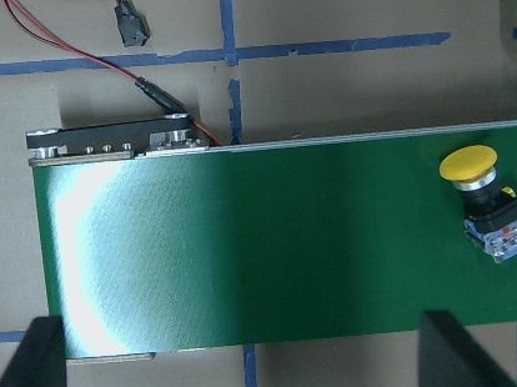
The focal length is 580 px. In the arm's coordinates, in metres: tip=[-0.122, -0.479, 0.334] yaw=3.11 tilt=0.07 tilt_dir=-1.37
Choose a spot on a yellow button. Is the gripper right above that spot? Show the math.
Yellow button: at (467, 165)
Spot straight below the gripper: (218, 180)
Offset right in the image ~ 0.181 m
Offset up in the image ~ 0.009 m
Image right, in the arm's axes = (cos(yaw), sin(yaw)) = (cos(3.11), sin(3.11)) = (-1.000, 0.032)
Image up, in the arm's axes = (-sin(yaw), cos(yaw)) = (-0.032, -1.000)
Move = offset right * image right + offset up * image up = 0.181 * (-1.000, 0.032) + 0.009 * (-0.032, -1.000) = (-0.181, -0.003) m
Goal = tip + move = (-0.122, -0.479) + (-0.181, -0.003) = (-0.303, -0.482) m
Distance to move = sqrt((-0.181)**2 + (-0.003)**2) = 0.181 m
Lined up (within 0.02 m)? 0.181 >= 0.02, so no
